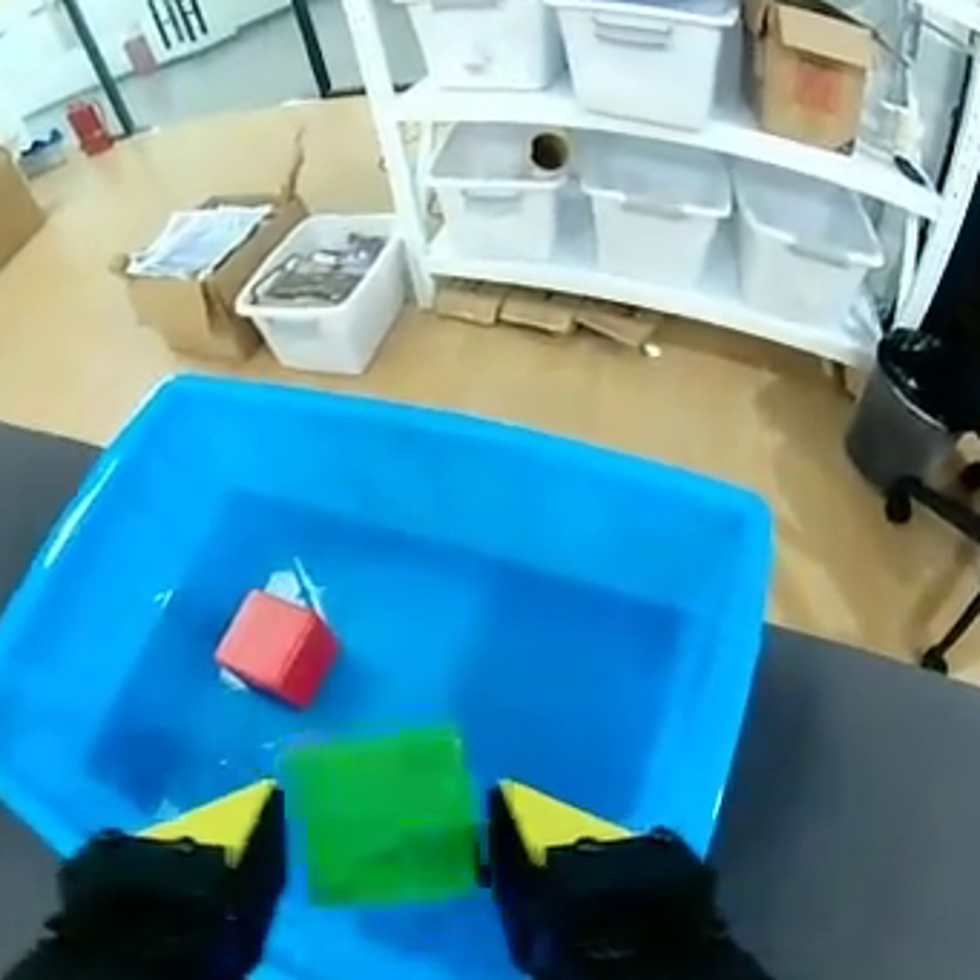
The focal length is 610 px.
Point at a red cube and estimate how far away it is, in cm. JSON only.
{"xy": [271, 645], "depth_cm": 19.9}
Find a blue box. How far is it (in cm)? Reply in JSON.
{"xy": [725, 650], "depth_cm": 13.2}
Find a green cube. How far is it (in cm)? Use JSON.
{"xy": [380, 809], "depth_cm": 9.7}
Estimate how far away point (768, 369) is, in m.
1.140
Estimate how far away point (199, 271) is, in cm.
122.8
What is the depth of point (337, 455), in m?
0.216
